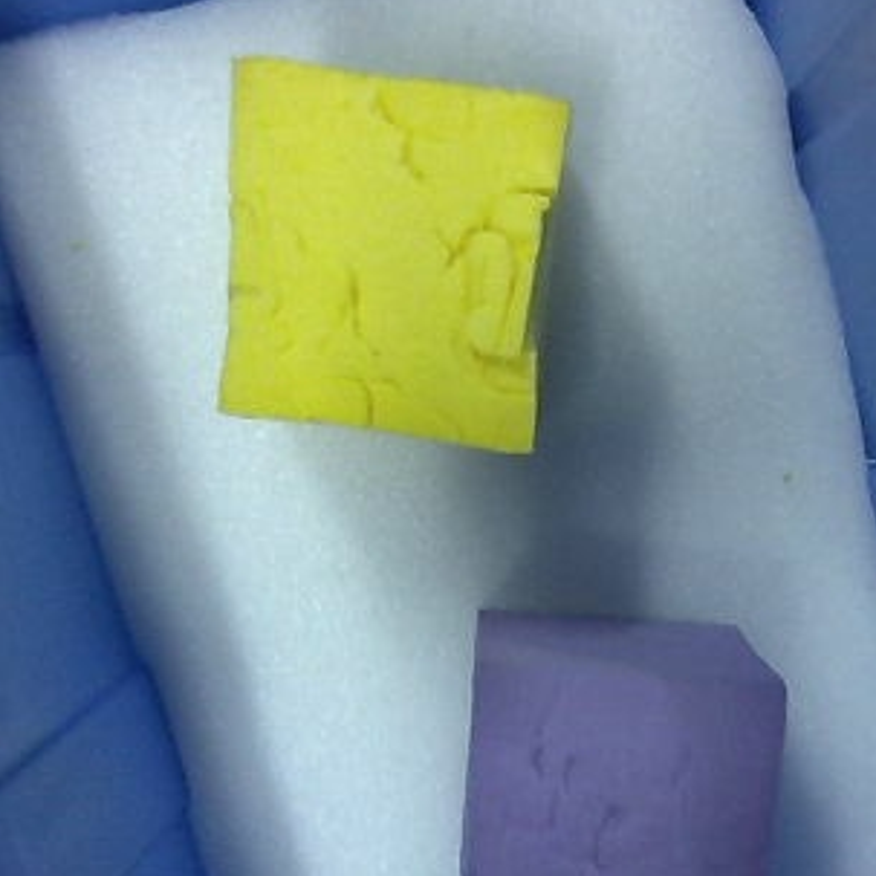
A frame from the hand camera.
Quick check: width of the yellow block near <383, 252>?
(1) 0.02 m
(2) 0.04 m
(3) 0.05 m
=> 3
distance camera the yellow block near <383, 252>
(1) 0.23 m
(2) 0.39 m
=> 1
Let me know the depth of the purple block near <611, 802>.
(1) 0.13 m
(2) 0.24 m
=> 2
